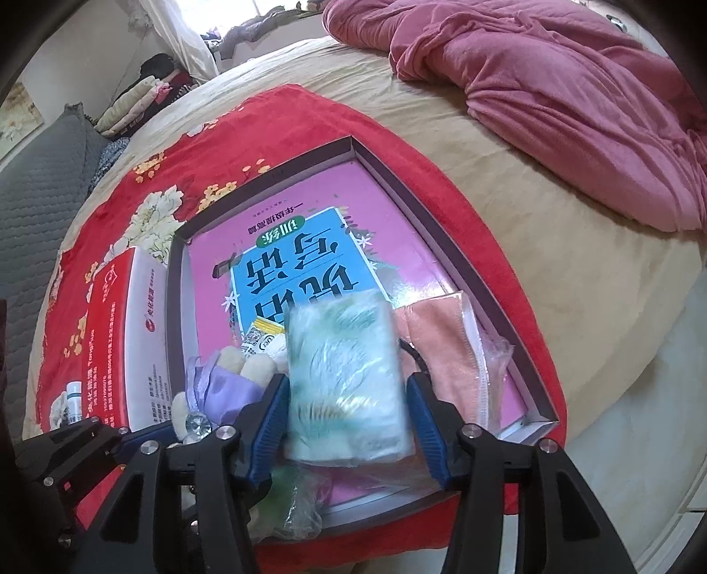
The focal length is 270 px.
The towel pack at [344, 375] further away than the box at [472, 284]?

No

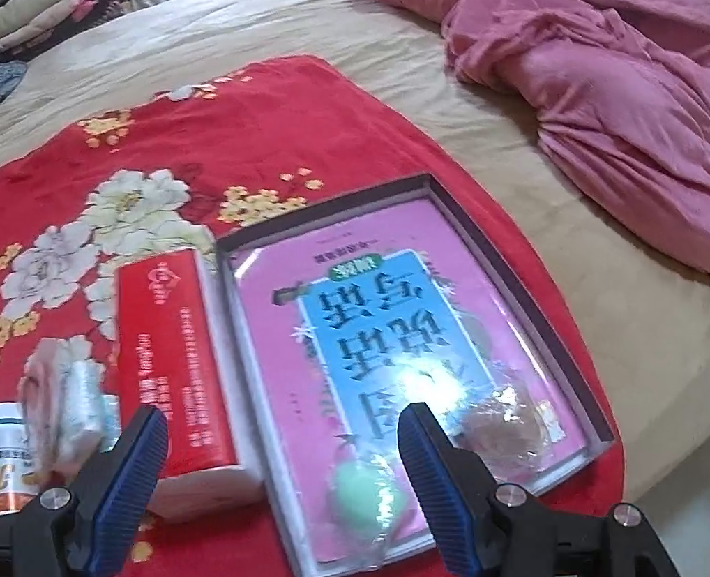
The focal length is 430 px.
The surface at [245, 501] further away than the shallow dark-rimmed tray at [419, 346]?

No

